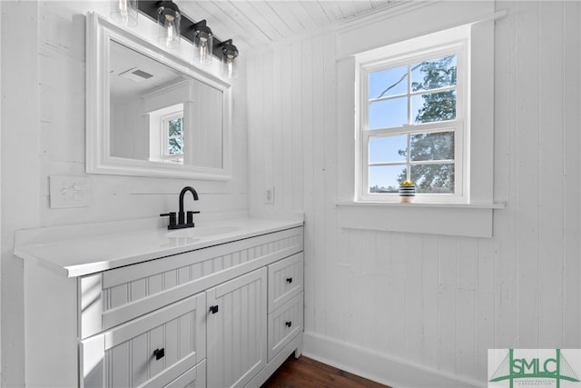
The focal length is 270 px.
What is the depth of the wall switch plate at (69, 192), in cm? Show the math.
Endpoints: (48, 191), (90, 191)
Physical size ≈ 17.8 cm
Size in pixels = 90 - 48 = 42 px
Depth = focal length · physical size / size in pixels = 270 · 17.8 / 42 = 114.4 cm
